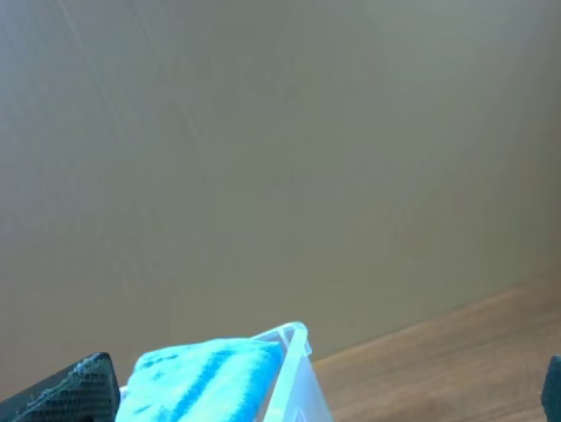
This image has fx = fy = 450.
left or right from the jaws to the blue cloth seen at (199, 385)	left
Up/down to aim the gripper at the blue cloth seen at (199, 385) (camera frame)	down
